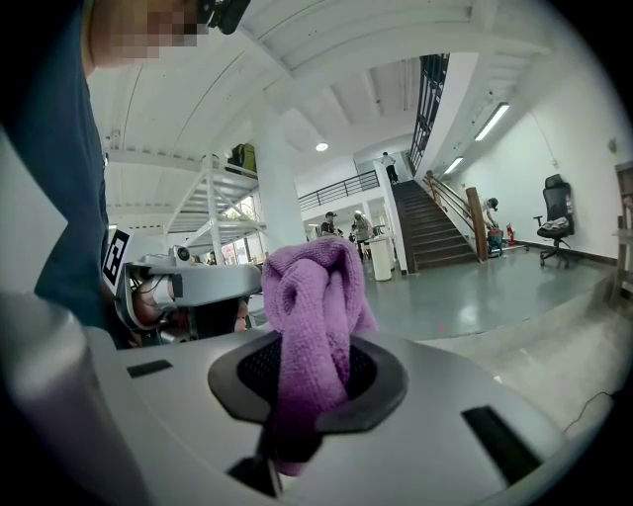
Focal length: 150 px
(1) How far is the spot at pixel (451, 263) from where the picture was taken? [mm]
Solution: 2169 millimeters.
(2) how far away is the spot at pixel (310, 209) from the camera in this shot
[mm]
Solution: 7679 millimeters.
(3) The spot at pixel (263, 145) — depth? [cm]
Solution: 113.5 centimeters.
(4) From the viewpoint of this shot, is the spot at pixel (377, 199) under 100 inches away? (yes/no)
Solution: No.
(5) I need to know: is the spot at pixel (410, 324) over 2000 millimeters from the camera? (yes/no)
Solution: No.
